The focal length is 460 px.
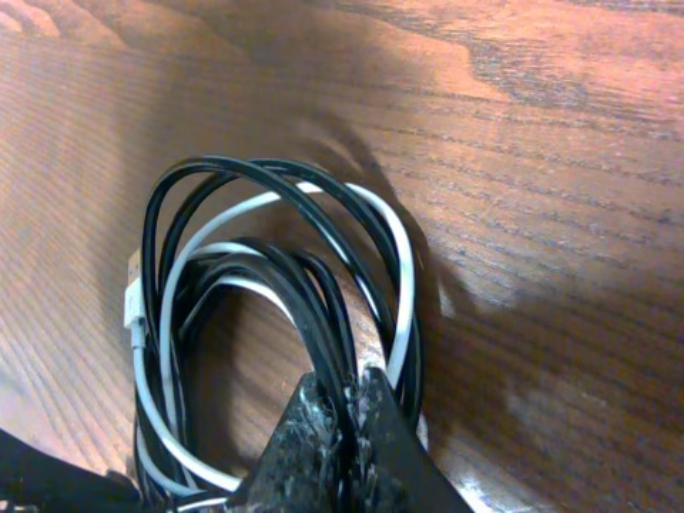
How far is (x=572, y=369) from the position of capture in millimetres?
91

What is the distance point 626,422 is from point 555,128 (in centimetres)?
5.8

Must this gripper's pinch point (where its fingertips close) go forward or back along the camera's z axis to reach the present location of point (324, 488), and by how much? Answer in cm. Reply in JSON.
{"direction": "back", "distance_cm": 2.2}

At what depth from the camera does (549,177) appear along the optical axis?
96mm

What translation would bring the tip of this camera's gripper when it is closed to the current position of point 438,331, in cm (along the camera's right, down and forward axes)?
(2.4, -1.7, 1.2)

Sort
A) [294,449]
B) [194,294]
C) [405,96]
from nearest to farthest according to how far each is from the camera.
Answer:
[294,449] < [405,96] < [194,294]

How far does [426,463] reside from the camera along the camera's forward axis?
0.064 metres

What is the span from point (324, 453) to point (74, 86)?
0.232 metres

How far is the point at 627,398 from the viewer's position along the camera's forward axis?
85mm

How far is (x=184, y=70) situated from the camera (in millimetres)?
173

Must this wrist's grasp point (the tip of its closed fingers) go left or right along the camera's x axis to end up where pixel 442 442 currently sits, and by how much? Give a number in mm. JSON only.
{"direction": "right", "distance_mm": 25}

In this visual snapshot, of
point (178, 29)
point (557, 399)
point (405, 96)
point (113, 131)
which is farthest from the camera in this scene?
point (113, 131)

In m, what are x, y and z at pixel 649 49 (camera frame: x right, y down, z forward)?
(0.058, -0.039, 0.087)

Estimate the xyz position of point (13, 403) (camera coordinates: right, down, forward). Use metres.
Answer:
(-0.174, 0.078, 0.240)

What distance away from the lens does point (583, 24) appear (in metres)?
0.094

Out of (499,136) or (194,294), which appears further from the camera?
(194,294)

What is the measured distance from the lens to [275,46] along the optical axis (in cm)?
14.6

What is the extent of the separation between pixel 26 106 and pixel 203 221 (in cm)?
18.4

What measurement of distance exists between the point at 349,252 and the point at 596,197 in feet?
0.173

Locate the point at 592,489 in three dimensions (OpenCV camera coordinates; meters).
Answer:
(0.047, 0.044, 0.087)

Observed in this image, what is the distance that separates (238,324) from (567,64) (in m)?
0.112

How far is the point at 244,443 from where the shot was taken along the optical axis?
0.460ft

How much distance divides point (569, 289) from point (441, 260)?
28 mm

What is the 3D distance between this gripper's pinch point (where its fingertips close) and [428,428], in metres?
0.025

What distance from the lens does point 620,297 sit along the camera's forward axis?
0.285ft

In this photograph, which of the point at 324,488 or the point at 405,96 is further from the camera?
the point at 405,96

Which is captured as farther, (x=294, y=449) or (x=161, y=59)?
(x=161, y=59)
